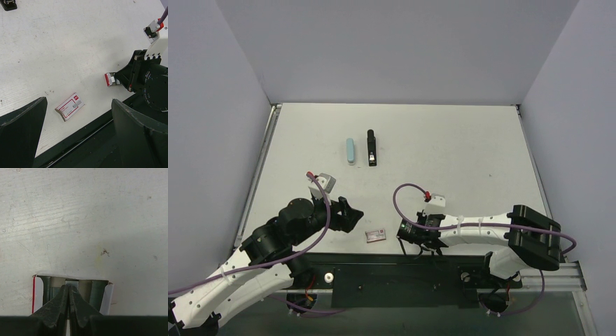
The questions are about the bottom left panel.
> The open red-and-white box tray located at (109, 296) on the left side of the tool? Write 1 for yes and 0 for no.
0
